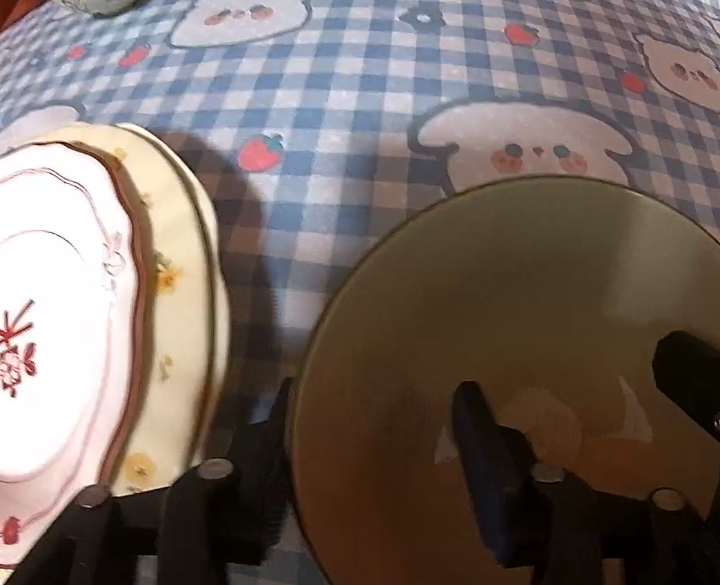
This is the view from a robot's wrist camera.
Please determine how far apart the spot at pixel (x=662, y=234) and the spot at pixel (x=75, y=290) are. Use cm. 20.1
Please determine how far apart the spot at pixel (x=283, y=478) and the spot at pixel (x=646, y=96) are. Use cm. 28.0
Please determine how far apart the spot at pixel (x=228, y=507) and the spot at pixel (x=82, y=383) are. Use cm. 9.7
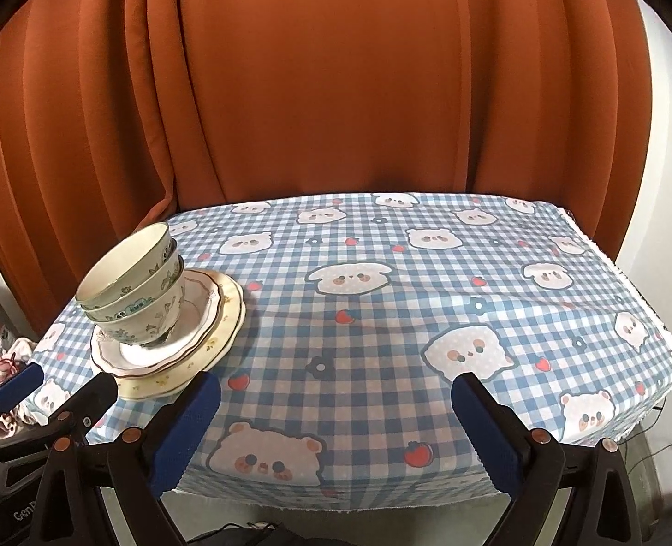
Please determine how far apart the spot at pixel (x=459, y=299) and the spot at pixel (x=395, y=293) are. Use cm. 8.4
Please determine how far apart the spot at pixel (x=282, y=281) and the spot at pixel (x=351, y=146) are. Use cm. 37.1
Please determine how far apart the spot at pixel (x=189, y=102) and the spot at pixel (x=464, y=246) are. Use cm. 63.8
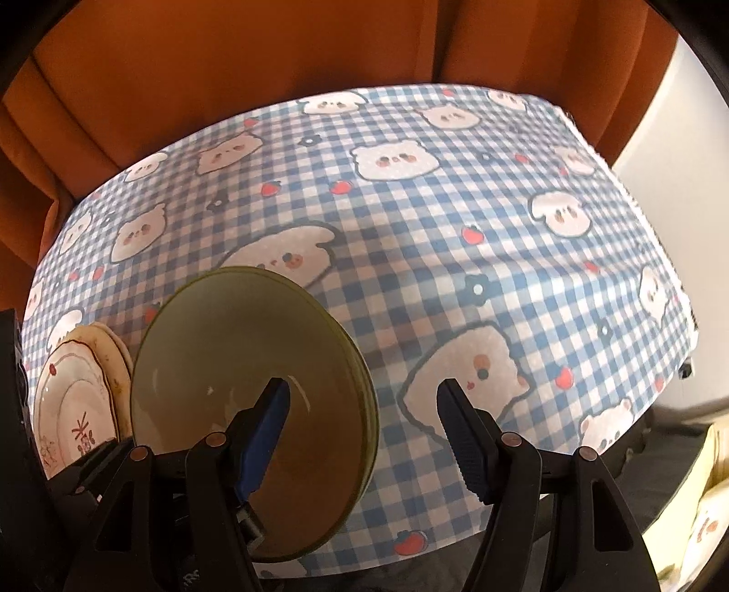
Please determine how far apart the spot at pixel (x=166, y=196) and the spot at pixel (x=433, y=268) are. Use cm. 34.4
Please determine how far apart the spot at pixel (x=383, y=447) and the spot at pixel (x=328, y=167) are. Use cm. 28.4
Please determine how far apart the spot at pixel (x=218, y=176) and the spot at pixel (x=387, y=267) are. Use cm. 24.7
